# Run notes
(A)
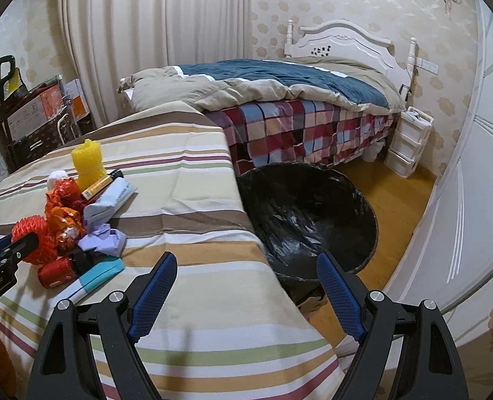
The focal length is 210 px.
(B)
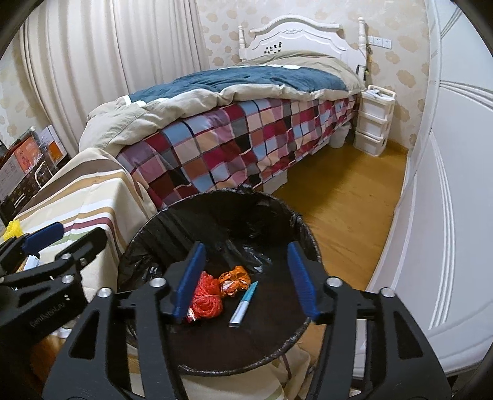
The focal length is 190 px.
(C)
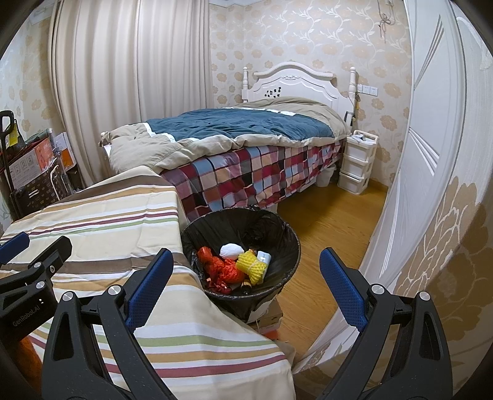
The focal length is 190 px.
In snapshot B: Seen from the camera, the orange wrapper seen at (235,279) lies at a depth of 0.301 meters.
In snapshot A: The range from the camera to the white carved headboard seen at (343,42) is 1.476 meters.
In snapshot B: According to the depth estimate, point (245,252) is 0.345 meters from the camera.
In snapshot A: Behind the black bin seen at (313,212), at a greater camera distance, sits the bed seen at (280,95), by 0.168 meters.
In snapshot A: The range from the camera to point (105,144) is 0.354 meters.
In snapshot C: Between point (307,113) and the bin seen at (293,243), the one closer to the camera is the bin seen at (293,243).
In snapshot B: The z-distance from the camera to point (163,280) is 0.076 meters.
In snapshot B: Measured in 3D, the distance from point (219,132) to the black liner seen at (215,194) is 0.298 meters.
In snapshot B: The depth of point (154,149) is 0.425 meters.
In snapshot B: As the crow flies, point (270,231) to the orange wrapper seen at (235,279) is 0.101 meters.
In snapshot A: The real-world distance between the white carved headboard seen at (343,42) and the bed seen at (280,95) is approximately 1.783 meters.
